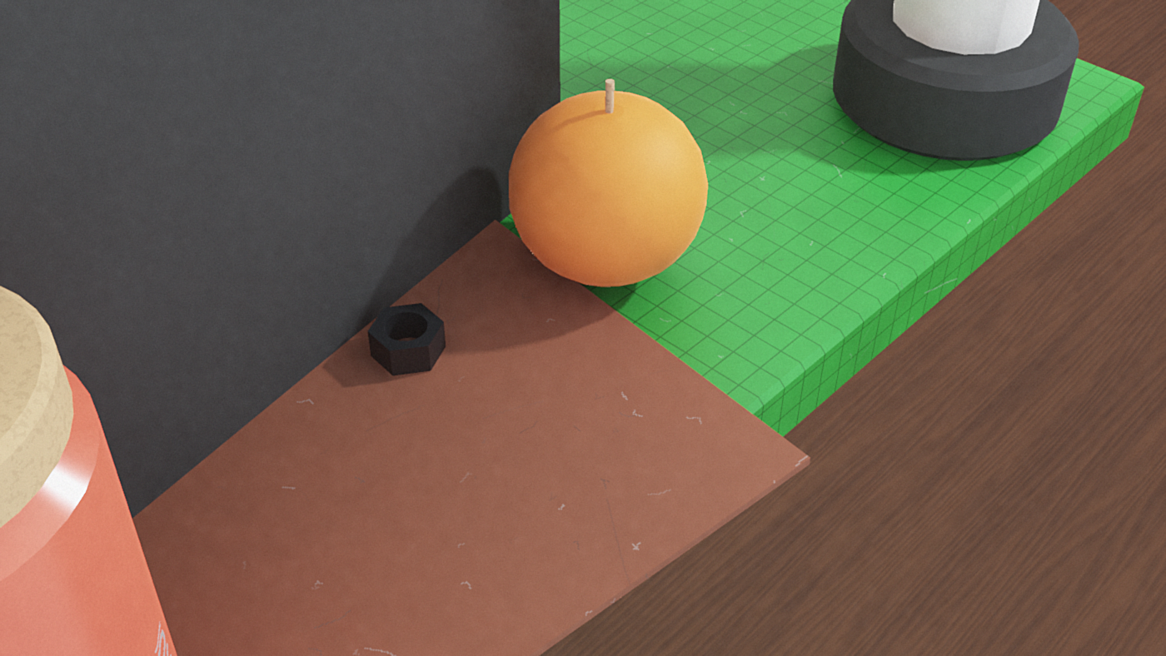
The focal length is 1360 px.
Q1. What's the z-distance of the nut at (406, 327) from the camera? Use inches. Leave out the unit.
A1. 16.0

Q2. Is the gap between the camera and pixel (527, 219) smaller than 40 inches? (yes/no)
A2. Yes

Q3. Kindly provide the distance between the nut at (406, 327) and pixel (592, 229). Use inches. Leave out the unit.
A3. 2.5

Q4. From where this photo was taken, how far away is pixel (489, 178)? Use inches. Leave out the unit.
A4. 17.3

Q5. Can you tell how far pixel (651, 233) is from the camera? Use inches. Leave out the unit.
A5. 15.5

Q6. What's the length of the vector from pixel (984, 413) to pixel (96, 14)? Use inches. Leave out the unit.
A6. 54.9

